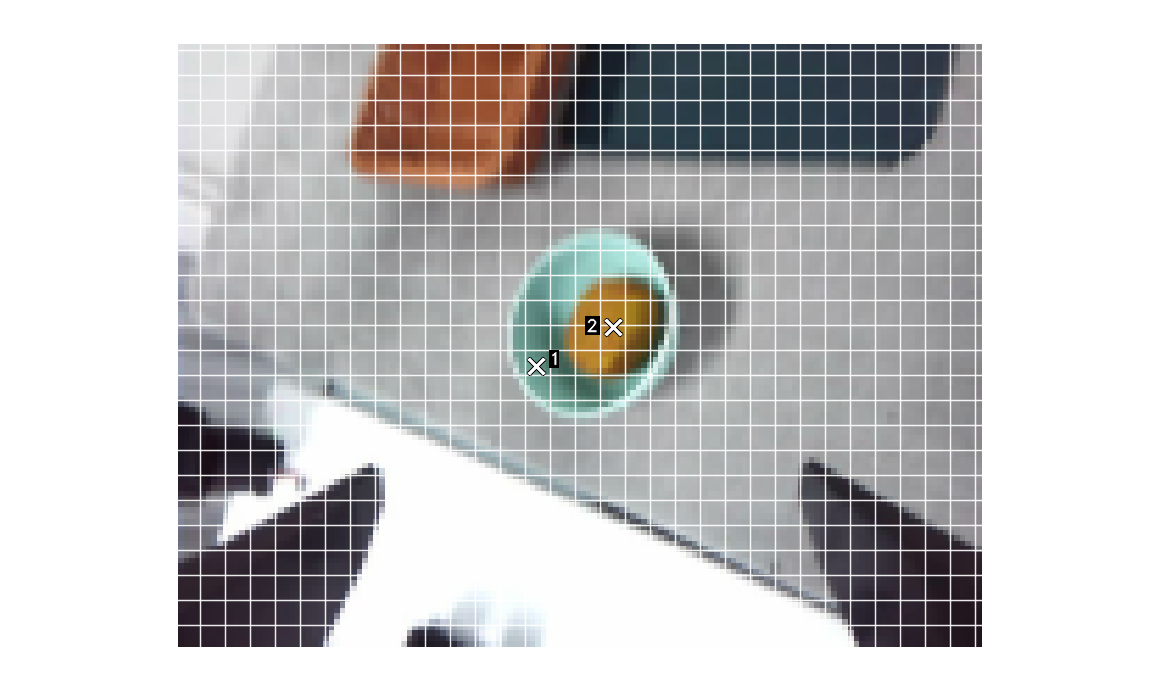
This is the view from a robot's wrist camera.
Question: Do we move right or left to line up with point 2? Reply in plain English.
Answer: Looks like right.

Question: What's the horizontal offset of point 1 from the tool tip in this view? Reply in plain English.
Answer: 37 mm left, roughly.

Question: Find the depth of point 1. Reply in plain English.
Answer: I'd estimate 384 mm.

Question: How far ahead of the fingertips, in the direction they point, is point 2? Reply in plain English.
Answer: Around 234 mm to go.

